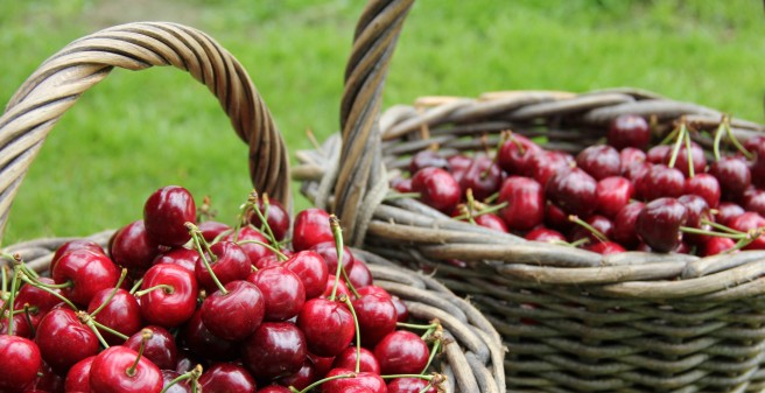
**Question:** To pick up the cherry at [85, 274], how wide is it across? No need to be exact.
**Answer:** 0.03 metres.

**Question:** Planning a pinch grasp: is the dark red cherry at [274, 350] narrower than the 0.061 metres finger gap?
(A) Yes
(B) No
**Answer:** (A)

